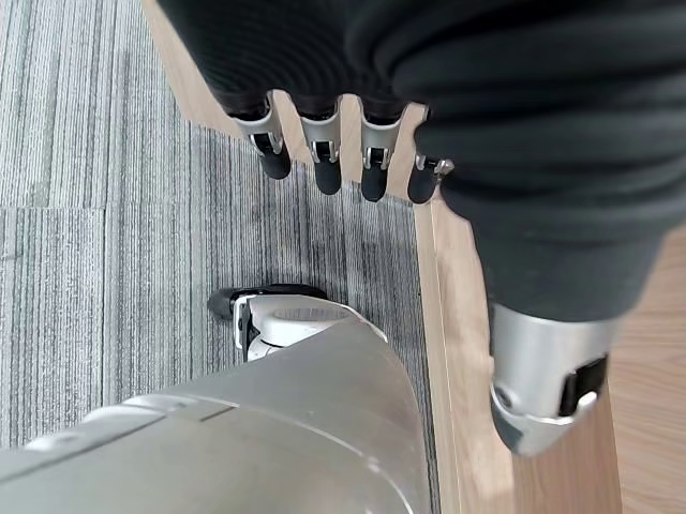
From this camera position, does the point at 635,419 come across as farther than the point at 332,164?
Yes

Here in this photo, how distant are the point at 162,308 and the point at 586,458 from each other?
0.76 metres

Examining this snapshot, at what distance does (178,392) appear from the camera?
0.312 ft

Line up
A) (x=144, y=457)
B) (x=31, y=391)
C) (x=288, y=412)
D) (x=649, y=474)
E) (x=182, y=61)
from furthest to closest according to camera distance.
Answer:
(x=649, y=474) → (x=31, y=391) → (x=182, y=61) → (x=288, y=412) → (x=144, y=457)

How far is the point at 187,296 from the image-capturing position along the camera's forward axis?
52.5 cm

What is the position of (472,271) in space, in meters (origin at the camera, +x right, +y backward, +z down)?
(0.211, -0.586, -0.007)

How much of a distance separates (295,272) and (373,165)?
41.9 cm

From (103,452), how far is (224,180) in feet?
1.82

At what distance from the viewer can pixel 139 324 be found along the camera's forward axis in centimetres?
50.4

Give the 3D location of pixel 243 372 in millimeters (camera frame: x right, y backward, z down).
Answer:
(-39, -121, 35)

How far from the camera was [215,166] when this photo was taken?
0.56 meters

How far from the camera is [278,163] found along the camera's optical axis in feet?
0.56

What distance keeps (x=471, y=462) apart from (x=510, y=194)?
611 mm

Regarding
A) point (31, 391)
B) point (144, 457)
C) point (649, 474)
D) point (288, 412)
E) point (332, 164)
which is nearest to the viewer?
point (144, 457)

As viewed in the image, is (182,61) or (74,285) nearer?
(182,61)

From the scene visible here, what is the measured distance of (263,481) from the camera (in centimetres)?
7.2

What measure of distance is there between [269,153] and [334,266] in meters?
0.44

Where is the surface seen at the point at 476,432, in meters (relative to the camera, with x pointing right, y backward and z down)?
(0.206, -0.555, 0.258)

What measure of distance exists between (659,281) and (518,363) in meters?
0.67

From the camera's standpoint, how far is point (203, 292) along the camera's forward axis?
532mm

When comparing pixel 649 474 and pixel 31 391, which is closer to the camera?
pixel 31 391

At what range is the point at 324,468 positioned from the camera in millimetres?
82

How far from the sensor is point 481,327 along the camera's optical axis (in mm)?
579
